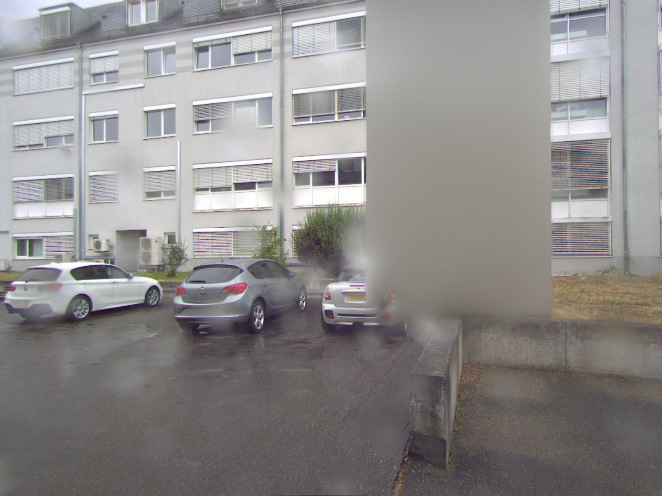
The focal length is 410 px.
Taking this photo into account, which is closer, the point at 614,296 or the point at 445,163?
the point at 614,296

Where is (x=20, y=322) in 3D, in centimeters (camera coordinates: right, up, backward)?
(-732, -169, -945)

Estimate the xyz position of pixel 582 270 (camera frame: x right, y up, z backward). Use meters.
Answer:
(8.58, -0.75, -14.09)

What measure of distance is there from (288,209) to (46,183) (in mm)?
14334

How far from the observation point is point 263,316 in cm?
995

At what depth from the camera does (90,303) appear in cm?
1054

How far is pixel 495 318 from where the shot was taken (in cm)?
555

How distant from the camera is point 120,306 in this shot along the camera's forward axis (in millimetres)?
12077

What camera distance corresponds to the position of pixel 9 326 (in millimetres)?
9196

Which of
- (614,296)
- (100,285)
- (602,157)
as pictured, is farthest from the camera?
(602,157)

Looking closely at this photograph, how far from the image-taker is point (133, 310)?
1180cm

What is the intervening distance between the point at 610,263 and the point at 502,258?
3650mm

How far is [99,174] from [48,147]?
3.73 meters

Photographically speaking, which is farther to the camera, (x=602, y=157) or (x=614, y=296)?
(x=602, y=157)

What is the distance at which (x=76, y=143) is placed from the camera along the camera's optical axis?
71.2 ft

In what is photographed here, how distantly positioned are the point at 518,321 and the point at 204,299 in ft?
18.2

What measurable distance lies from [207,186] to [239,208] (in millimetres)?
2102

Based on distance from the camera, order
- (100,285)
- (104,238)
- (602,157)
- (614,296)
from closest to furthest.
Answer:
(614,296) → (100,285) → (602,157) → (104,238)

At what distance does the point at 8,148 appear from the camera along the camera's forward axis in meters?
22.9

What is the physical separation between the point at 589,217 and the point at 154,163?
19.9 meters

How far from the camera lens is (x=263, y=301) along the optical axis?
8.81 m

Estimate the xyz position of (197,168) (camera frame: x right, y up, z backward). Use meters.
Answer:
(-6.66, 3.83, -20.15)
